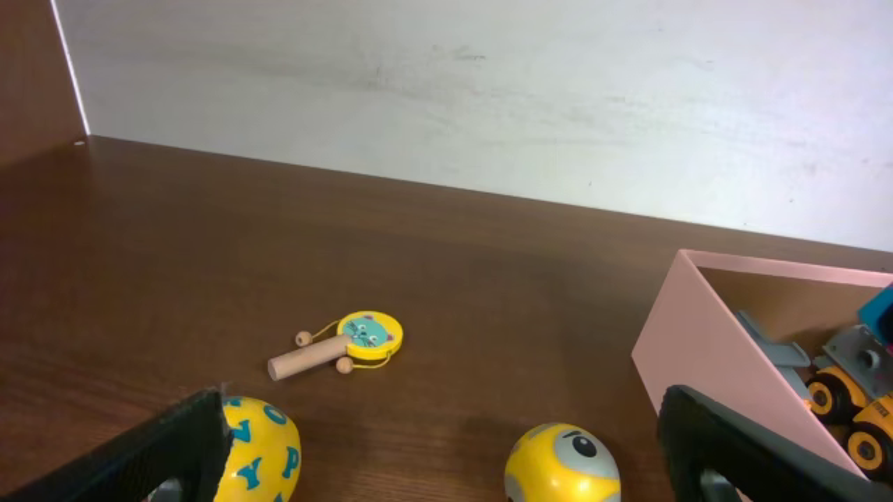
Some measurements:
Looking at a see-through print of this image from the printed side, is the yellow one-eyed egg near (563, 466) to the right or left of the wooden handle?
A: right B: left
A
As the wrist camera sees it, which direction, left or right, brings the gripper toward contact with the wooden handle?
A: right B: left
B
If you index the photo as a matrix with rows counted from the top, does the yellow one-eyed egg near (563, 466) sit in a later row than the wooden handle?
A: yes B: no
A
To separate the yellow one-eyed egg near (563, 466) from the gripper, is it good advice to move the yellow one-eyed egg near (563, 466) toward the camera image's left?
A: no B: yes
A
